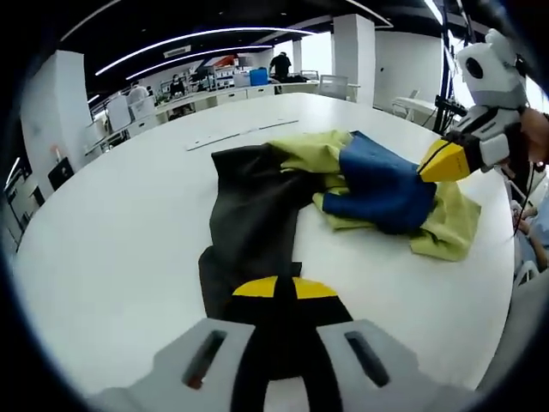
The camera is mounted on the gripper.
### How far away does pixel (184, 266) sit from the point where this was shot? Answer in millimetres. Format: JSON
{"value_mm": 139}

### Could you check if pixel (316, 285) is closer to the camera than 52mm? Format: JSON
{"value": false}

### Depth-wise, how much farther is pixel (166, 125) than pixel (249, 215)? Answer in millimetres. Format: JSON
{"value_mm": 485}

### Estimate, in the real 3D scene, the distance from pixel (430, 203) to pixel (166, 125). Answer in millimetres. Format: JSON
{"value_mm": 909}

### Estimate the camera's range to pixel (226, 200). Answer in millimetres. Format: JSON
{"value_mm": 193}

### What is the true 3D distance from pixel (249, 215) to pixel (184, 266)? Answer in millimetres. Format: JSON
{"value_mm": 77}

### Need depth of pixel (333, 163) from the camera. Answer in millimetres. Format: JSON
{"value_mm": 177}

